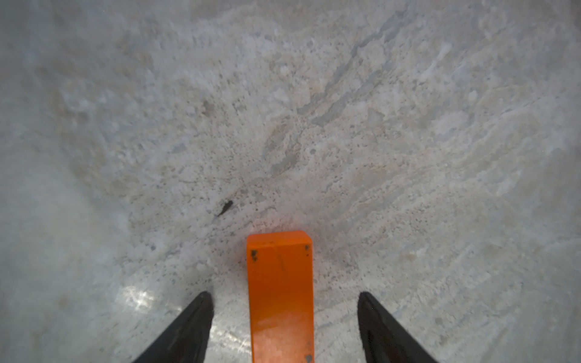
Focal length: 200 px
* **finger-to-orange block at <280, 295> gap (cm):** 0.9
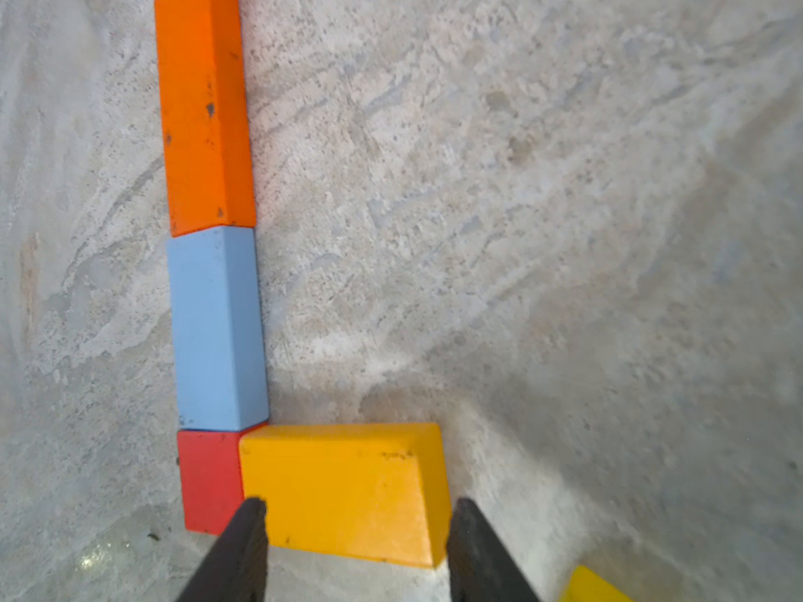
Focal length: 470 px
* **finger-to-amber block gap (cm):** 3.0
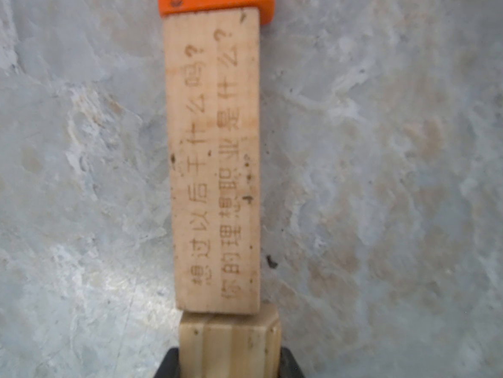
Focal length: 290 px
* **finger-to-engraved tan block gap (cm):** 6.4
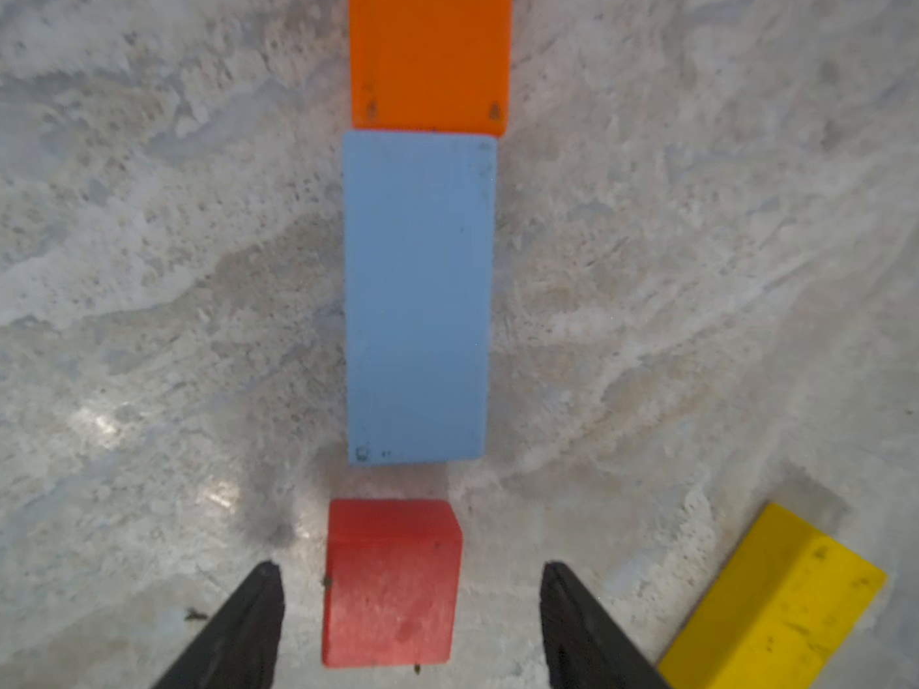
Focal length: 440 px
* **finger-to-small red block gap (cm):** 0.9
